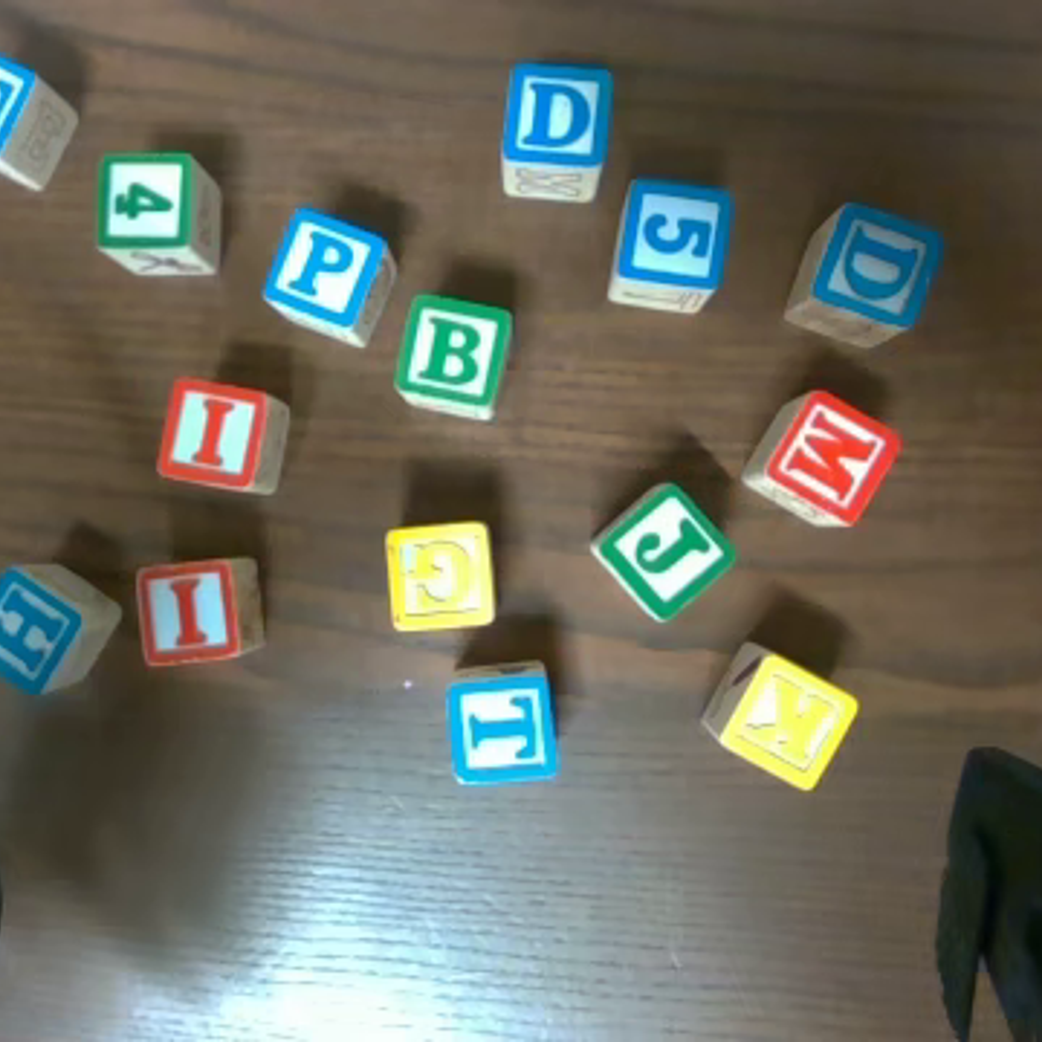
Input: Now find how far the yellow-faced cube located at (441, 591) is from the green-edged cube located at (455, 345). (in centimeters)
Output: 7.3 cm
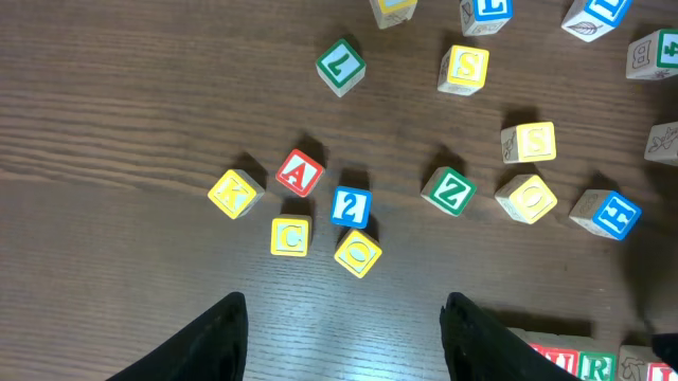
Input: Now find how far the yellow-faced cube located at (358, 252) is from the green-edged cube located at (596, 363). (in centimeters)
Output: 21.6 cm
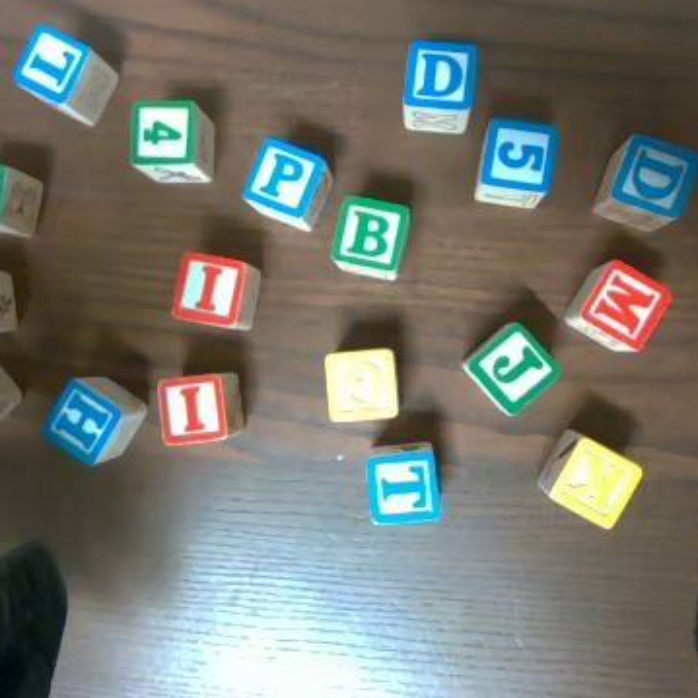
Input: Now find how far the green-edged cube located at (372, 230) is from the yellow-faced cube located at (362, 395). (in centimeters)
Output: 7.3 cm
